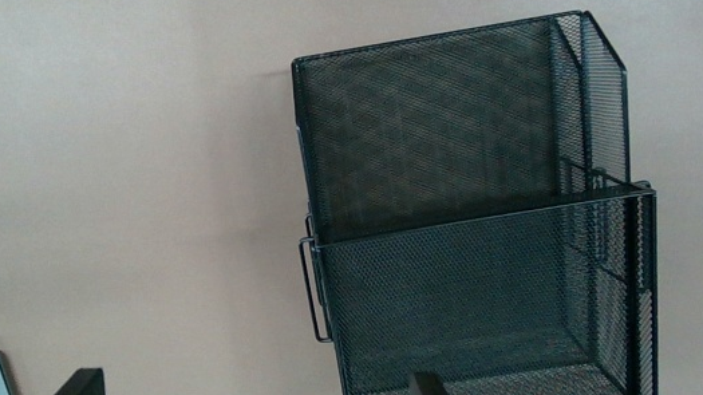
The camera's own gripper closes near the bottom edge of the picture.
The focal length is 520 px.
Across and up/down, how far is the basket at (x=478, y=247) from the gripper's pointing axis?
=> 202 mm to the right, 35 mm down
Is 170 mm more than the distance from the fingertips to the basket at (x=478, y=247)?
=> no
